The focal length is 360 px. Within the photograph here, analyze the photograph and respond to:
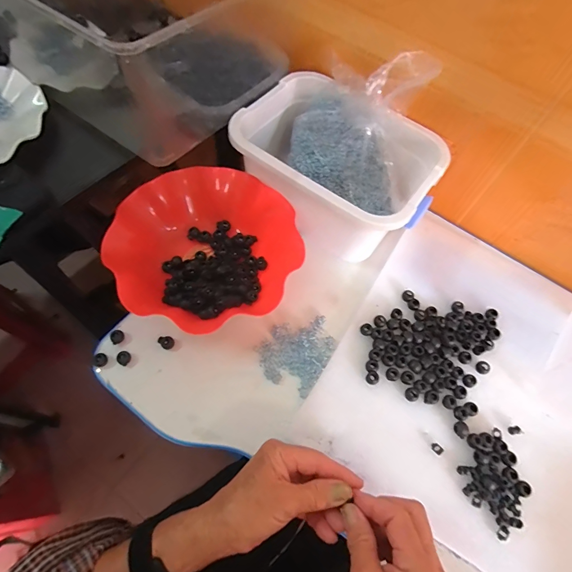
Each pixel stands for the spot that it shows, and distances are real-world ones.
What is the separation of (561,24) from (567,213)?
0.212 metres

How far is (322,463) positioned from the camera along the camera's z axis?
1.094 ft

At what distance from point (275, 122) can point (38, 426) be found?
99.8 cm

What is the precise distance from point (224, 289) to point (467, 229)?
0.388 meters

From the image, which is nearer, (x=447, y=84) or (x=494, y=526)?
(x=494, y=526)

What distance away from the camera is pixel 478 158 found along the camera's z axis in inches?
18.62

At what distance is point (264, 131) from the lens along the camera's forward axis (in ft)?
1.680

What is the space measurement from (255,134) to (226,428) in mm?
381

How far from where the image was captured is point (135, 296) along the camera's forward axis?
40.3cm

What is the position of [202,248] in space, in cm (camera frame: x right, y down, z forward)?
(-11.6, -5.1, 49.8)

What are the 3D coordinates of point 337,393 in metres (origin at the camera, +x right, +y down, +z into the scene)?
(0.060, 0.124, 0.414)

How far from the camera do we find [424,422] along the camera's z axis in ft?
1.334

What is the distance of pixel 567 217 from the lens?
0.451 metres

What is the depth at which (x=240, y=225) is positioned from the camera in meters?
0.510

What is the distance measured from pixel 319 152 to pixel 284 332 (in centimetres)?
24.4

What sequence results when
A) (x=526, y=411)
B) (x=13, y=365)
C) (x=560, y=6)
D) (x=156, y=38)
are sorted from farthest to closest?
(x=13, y=365) > (x=526, y=411) > (x=560, y=6) > (x=156, y=38)

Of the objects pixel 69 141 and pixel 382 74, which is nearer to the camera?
pixel 382 74

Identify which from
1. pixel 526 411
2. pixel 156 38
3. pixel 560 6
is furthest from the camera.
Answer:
pixel 526 411

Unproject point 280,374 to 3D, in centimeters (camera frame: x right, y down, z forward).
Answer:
(-0.7, 10.5, 42.8)

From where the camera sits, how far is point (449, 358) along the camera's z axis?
1.438 ft

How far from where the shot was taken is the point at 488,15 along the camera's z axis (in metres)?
0.369

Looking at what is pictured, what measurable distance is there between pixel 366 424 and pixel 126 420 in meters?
0.834

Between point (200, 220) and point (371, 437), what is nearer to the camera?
point (371, 437)
